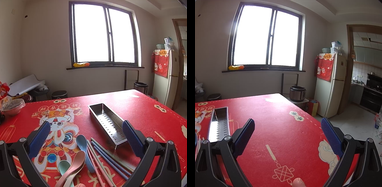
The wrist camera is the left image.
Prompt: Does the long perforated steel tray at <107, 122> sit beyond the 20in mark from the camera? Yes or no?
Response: No

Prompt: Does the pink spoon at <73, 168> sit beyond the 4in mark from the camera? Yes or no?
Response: Yes

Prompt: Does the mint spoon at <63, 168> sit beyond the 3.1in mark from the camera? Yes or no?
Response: Yes

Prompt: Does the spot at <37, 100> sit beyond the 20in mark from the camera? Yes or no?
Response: Yes

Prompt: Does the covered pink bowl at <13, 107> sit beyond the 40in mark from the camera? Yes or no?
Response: No

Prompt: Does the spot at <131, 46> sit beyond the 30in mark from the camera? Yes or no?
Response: Yes

